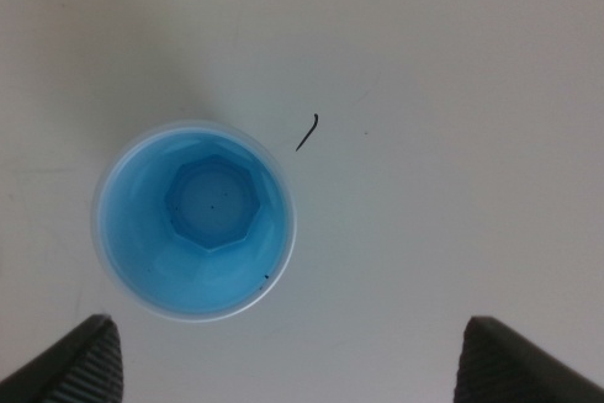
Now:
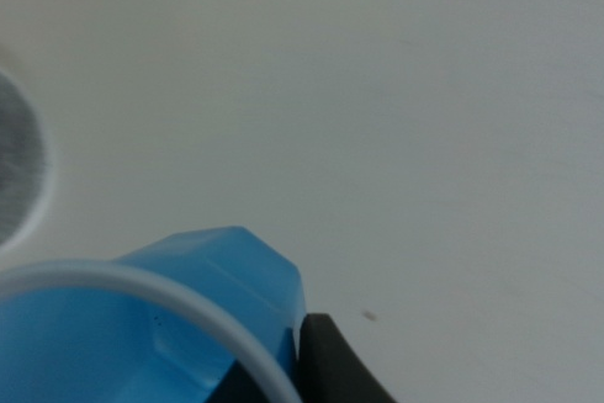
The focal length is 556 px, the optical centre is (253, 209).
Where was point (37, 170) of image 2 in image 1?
out of view
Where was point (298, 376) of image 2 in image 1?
on the gripper
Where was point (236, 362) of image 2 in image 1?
on the gripper
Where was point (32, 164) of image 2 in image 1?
out of view
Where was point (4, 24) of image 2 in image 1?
out of view
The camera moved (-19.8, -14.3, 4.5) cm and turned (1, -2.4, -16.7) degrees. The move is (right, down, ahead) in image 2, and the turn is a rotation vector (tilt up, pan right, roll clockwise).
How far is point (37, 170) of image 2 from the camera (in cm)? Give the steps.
Same point in image 1: out of view, so can't triangulate
Depth: about 23.5 cm
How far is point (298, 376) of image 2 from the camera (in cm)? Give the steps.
Same point in image 1: it moves with the camera, so can't triangulate
Depth: about 10.9 cm
